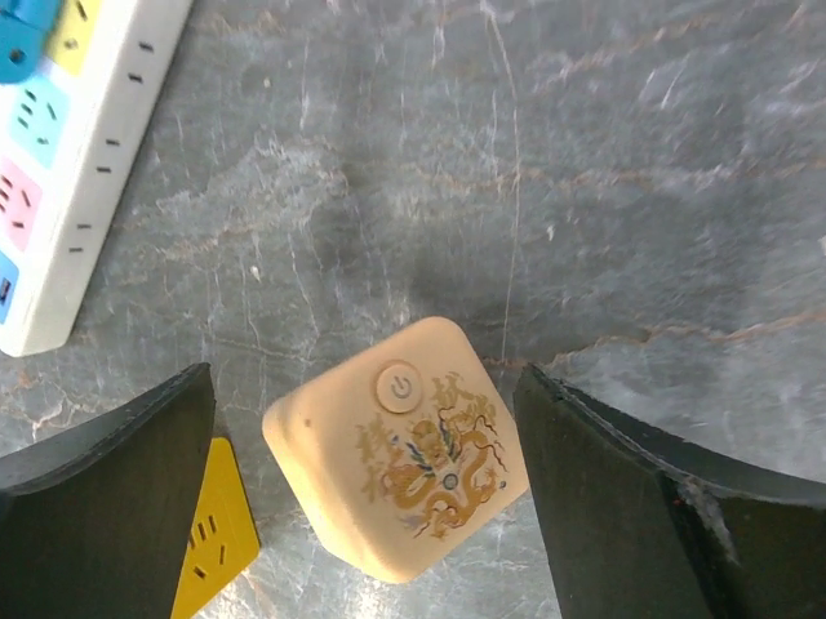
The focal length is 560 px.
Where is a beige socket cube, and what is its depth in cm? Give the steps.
Location: (400, 451)
Opposite edges: (305, 511), (503, 400)
Apparent span = sqrt((503 - 305)^2 + (511 - 400)^2) = 227 px
True span: about 6.2 cm
Distance from the camera = focal length * true span / apparent span = 560 * 6.2 / 227 = 15.3 cm
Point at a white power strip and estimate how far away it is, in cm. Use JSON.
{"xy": [47, 169], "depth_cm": 23.3}
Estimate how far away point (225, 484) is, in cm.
24.2
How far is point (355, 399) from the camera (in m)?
0.142
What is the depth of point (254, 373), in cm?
24.2
